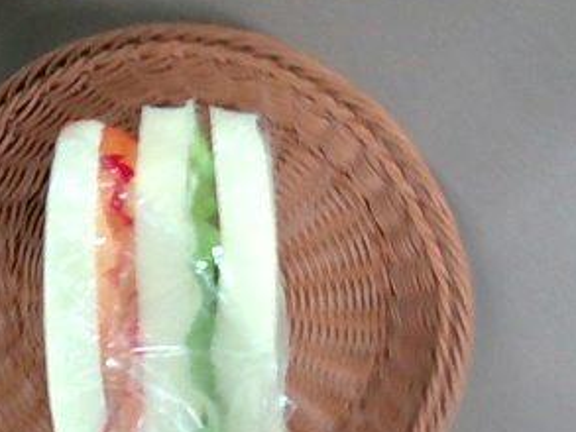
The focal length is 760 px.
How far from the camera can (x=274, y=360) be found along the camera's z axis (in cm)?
14.2

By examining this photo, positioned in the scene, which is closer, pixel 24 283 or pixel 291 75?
pixel 291 75

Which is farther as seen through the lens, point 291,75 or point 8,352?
point 8,352

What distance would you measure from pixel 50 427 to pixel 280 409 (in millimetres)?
340

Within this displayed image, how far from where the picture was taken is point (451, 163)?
1.342 feet

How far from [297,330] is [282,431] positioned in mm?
280

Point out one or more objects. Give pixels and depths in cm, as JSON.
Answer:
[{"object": "sandwich", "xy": [168, 348], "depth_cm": 13.3}, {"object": "reddish-brown wicker basket", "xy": [380, 268], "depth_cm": 41.2}]

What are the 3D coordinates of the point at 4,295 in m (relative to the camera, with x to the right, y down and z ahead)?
(-0.165, 0.047, 0.438)

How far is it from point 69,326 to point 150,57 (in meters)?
0.255

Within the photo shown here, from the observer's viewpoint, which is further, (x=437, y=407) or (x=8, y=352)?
(x=8, y=352)

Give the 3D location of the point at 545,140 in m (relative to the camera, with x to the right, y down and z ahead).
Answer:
(0.133, -0.038, 0.401)

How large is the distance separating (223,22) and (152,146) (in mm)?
270

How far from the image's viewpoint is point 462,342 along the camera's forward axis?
0.365 metres

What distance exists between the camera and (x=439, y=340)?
368 mm

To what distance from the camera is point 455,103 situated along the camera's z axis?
0.404 meters

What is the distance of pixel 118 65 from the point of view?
0.376 metres

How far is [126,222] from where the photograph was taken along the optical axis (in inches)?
5.77

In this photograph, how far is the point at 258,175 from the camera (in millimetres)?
158
